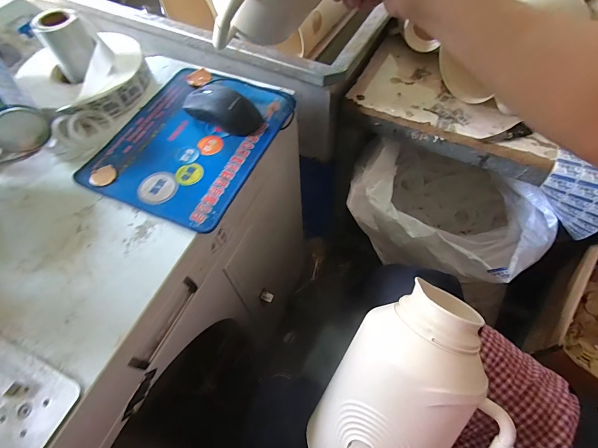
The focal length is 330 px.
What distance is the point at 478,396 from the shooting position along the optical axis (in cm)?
31.3

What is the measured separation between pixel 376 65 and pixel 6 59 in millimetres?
608

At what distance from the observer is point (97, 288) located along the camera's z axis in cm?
34.8

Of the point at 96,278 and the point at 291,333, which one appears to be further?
the point at 291,333

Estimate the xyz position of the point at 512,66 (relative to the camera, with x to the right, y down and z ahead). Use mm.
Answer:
(177, -130, 269)

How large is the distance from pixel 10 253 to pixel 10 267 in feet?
0.06

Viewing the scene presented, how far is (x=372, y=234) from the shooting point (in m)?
0.72

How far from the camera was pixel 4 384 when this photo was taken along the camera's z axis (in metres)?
0.29

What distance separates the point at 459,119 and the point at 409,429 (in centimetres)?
47.1

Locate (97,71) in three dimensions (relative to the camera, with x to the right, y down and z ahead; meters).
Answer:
(-0.279, -0.212, 0.450)

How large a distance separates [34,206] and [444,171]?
0.82 metres

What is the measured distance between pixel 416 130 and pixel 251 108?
286 mm

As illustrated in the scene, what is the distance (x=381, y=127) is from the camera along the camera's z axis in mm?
586

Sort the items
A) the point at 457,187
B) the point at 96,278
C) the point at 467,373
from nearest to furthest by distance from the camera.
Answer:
the point at 467,373
the point at 96,278
the point at 457,187

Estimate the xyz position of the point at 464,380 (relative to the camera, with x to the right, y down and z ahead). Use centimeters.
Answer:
(15.4, 14.6, 30.4)

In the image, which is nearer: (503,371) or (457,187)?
(503,371)

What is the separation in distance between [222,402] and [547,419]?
77.3 cm

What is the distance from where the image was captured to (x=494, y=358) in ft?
1.37

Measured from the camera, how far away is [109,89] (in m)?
0.46

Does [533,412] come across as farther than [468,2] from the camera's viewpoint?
Yes

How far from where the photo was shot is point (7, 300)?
1.137 ft

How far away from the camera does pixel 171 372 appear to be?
807mm

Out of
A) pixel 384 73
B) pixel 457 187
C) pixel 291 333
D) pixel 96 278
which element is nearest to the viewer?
pixel 96 278
